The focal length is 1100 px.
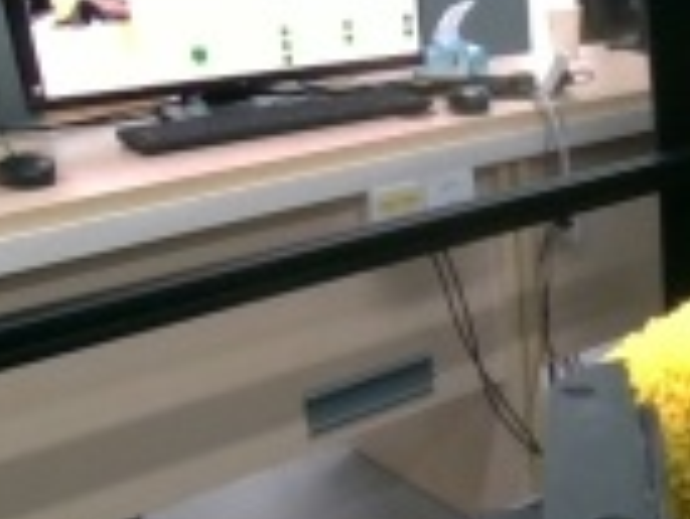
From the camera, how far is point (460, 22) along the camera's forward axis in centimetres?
189.7

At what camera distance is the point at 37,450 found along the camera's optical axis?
1367 mm

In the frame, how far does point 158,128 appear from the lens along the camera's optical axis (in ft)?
5.238

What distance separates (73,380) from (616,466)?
1336 millimetres

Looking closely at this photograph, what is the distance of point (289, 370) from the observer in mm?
1505

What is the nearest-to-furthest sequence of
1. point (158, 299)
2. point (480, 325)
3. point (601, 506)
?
point (601, 506) < point (158, 299) < point (480, 325)

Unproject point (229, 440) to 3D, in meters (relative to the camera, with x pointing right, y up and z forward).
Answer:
(-0.148, -0.242, 1.487)

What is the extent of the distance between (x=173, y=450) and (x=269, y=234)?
0.305 meters

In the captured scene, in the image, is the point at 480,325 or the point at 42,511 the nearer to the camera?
the point at 42,511

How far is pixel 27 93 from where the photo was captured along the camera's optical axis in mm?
1631

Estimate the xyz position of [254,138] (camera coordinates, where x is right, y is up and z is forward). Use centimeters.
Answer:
(-11.4, 15.9, 156.7)

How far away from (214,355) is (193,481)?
0.170 meters

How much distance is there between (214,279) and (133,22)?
721 millimetres

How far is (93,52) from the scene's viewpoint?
165.1cm

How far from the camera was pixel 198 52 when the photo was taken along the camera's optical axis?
66.96 inches

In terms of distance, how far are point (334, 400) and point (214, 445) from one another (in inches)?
7.03

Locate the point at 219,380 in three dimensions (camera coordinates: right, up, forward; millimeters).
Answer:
(-156, -159, 1462)

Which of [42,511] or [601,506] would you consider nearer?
[601,506]

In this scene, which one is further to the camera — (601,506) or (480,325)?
(480,325)

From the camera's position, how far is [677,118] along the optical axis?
1.404m

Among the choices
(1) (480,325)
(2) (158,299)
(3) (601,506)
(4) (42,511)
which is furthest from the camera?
(1) (480,325)

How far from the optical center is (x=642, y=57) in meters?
1.952

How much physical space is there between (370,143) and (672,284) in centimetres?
45.8
